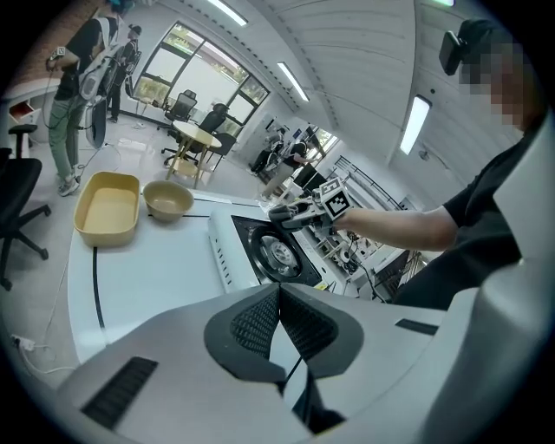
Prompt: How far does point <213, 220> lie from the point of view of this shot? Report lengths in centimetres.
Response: 27.2 cm

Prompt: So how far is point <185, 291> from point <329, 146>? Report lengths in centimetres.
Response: 621.2 cm

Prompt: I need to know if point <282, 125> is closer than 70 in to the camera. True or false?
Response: False

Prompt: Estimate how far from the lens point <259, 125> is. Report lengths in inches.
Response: 147.0 in

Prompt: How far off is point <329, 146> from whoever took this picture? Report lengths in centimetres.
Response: 494.4 cm

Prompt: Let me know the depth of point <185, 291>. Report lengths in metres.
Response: 0.186 m

